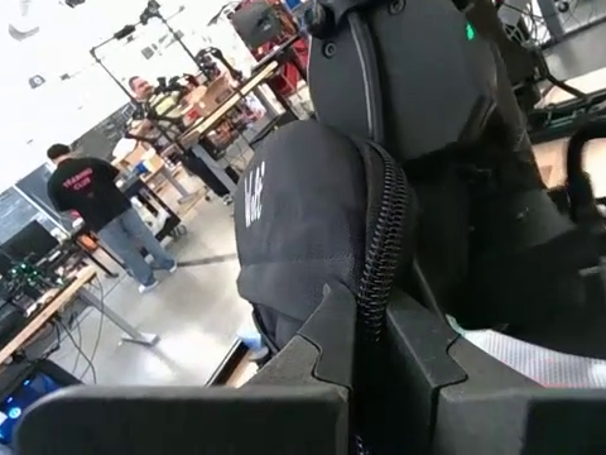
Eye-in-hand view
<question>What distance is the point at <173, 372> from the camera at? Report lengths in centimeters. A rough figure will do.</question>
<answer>Maybe 257 cm.</answer>
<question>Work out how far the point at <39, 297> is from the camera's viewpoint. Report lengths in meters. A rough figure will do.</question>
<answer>It's about 3.07 m away.</answer>
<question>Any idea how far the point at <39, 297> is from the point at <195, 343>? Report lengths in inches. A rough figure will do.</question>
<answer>roughly 51 in</answer>
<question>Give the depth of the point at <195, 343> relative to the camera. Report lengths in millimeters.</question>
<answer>That's 2691 mm.</answer>
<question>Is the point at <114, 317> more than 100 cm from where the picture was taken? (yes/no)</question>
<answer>yes</answer>
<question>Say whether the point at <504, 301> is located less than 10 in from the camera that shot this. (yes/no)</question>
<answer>yes</answer>
